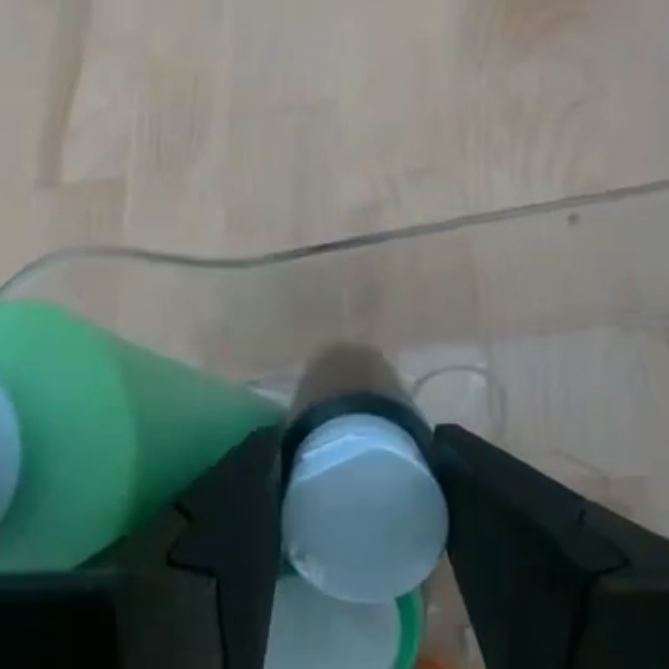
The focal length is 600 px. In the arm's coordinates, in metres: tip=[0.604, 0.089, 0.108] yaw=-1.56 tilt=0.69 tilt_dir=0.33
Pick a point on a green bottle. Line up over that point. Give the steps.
Green bottle: pixel (52, 437)
Going straight down, the gripper lands at: (354, 445)
Gap right in the picture ≈ -0.027 m
Gap up in the picture ≈ -0.004 m
Picture right, in the arm's axes = (cos(yaw), sin(yaw)) = (cos(-1.56), sin(-1.56)) = (0.011, -1.000)
Picture up, in the arm's axes = (-sin(yaw), cos(yaw)) = (1.000, 0.011)
Move = gap right × picture right + gap up × picture up = -0.027 × (0.011, -1.000) + (-0.004) × (1.000, 0.011) = (-0.004, 0.027) m
Target = tip + move = (0.604, 0.089) + (-0.004, 0.027) = (0.600, 0.116) m
Distance to move = √((-0.004)² + 0.027²) = 0.027 m
Lined up already (within 0.02 m)? 0.027 ≥ 0.02, so no
